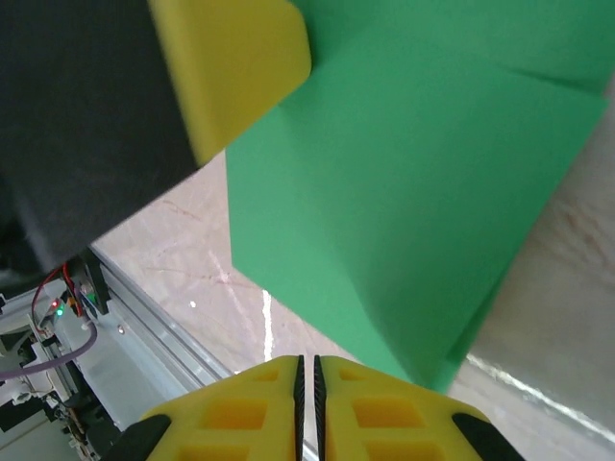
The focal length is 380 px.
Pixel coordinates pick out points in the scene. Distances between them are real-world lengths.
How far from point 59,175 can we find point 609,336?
0.334 feet

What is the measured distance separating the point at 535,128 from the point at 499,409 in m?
0.069

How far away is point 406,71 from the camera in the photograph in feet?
0.249

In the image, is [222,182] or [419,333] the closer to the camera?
[419,333]

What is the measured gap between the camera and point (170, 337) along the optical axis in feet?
0.876

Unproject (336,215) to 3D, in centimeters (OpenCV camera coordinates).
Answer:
(0.9, -0.5, 10.6)

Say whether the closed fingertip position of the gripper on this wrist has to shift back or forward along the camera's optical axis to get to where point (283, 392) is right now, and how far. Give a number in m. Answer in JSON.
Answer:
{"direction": "back", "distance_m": 0.023}

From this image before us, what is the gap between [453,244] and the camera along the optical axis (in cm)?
8.4

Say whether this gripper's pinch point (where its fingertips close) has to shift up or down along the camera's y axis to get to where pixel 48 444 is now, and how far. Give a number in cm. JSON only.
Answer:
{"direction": "down", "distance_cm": 206.2}

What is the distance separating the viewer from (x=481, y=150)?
7.2 centimetres

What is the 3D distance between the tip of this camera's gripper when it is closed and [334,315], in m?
0.034

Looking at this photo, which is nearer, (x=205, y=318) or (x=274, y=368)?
(x=274, y=368)

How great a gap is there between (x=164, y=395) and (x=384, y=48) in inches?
13.79

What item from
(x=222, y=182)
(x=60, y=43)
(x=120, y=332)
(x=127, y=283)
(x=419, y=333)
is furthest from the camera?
(x=120, y=332)

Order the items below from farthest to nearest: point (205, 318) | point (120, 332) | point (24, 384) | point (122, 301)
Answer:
point (24, 384)
point (120, 332)
point (122, 301)
point (205, 318)

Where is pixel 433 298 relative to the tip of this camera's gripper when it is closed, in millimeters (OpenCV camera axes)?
(31, -19, 1)

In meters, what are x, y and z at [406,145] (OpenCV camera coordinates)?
(0.023, -0.019, 0.082)

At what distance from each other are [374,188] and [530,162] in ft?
0.115

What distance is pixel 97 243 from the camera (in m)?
0.303

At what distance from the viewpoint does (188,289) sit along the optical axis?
0.206 metres

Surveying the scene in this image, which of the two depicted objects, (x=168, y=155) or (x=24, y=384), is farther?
(x=24, y=384)

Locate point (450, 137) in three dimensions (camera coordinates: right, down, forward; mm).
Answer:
(29, -19, 75)

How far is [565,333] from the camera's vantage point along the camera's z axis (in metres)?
0.075

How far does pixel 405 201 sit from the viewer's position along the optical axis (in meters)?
0.089

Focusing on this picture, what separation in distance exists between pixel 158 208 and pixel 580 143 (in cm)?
17.7

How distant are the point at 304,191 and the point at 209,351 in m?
0.149

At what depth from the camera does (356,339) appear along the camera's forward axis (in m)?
0.121
